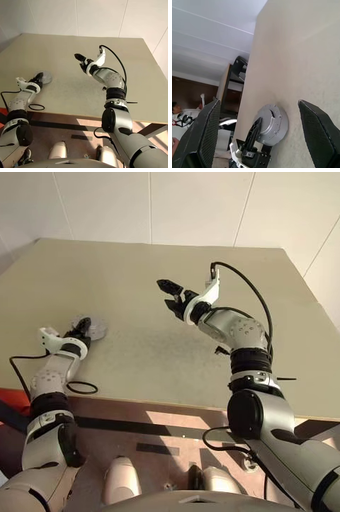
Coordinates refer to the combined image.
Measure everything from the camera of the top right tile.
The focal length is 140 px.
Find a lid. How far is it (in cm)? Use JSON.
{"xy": [274, 121], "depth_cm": 29.8}
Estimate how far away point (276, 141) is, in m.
0.29
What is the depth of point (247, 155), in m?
0.28
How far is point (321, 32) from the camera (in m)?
0.27
